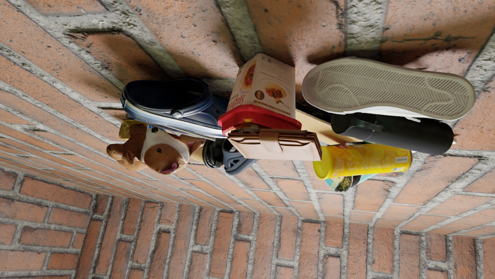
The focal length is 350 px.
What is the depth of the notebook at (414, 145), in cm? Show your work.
Edge pixels: (364, 140), (453, 137)
Real size across the line of sight ≈ 20.3 cm
Size in pixels = √((453 - 364)² + (140 - 137)²) = 89 px
Distance from the camera = focal length · real size / size in pixels = 350 · 20.3 / 89 = 79.8 cm
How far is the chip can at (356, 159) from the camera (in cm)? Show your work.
Edge pixels: (312, 163), (411, 157)
Real size across the line of sight ≈ 21.7 cm
Size in pixels = √((411 - 312)² + (163 - 157)²) = 99 px
Distance from the camera = focal length · real size / size in pixels = 350 · 21.7 / 99 = 76.7 cm
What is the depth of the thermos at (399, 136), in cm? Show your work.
Edge pixels: (331, 115), (453, 140)
Real size across the line of sight ≈ 22.9 cm
Size in pixels = √((453 - 331)² + (140 - 115)²) = 125 px
Distance from the camera = focal length · real size / size in pixels = 350 · 22.9 / 125 = 64.1 cm
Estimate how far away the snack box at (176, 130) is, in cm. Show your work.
Edge pixels: (125, 116), (216, 140)
Real size across the line of sight ≈ 21.1 cm
Size in pixels = √((216 - 125)² + (140 - 116)²) = 94 px
Distance from the camera = focal length · real size / size in pixels = 350 · 21.1 / 94 = 78.6 cm
